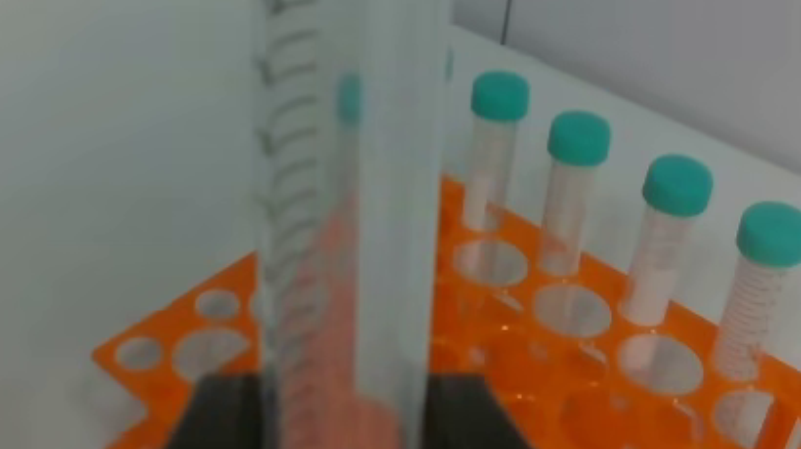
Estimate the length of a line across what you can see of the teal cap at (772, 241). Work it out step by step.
Physical size: about 2.0 cm
Opposite edges: (765, 263), (785, 204)
Size in pixels = sqrt((785 - 765)^2 + (263 - 204)^2) = 62 px
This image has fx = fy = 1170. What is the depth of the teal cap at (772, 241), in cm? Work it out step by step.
Depth = focal length * physical size / size in pixels = 1170 * 2.0 / 62 = 37.7 cm
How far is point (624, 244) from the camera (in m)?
0.529
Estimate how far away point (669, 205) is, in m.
0.378
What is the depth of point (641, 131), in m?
0.605
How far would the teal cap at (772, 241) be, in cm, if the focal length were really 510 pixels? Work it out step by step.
Depth = focal length * physical size / size in pixels = 510 * 2.0 / 62 = 16.5 cm
